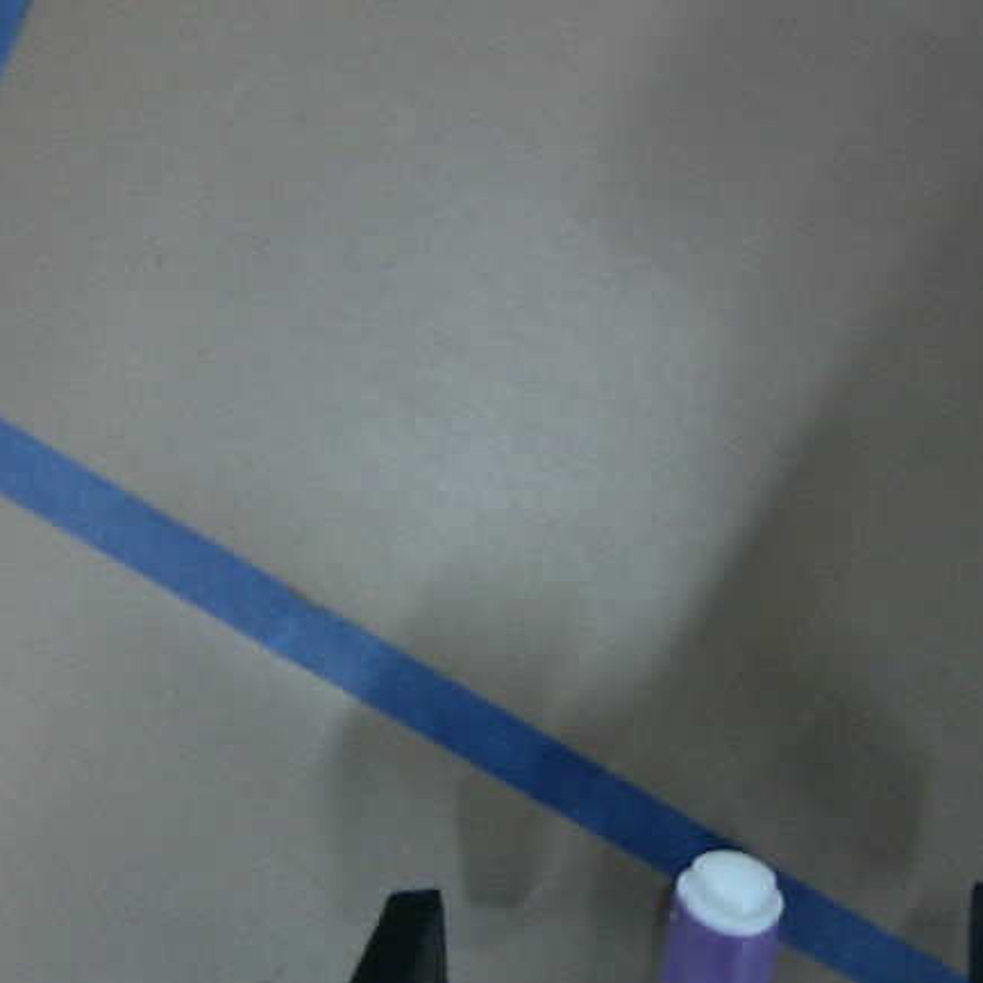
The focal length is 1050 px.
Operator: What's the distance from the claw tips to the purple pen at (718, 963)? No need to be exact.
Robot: 1 centimetre
